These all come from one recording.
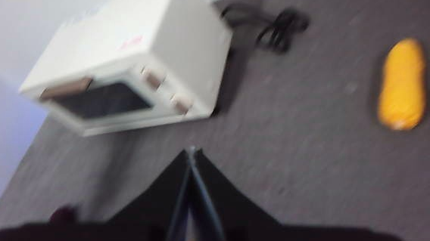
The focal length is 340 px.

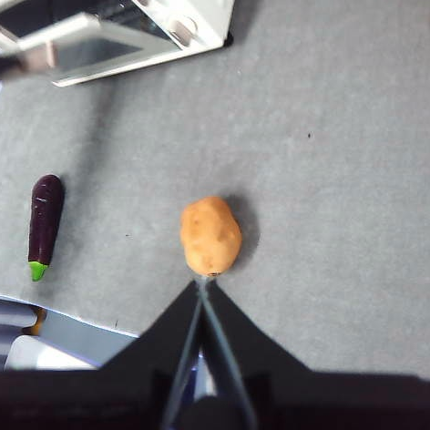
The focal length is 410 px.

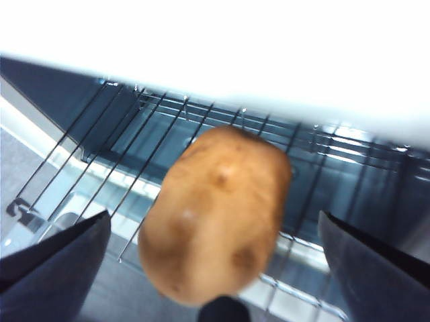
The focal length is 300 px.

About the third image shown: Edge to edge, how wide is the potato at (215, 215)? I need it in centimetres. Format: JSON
{"answer_cm": 5.6}
